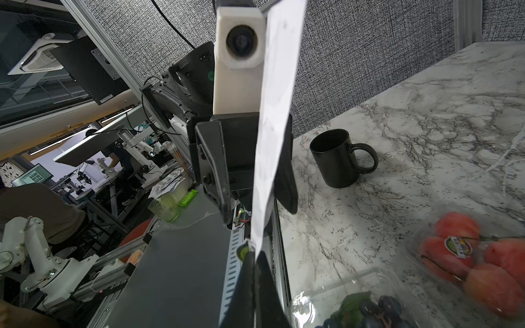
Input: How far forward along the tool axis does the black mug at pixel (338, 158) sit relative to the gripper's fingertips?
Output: 0.285 m
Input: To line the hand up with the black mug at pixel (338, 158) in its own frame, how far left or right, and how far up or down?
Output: 0.170 m right / 0.084 m down
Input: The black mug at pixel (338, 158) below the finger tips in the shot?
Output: no
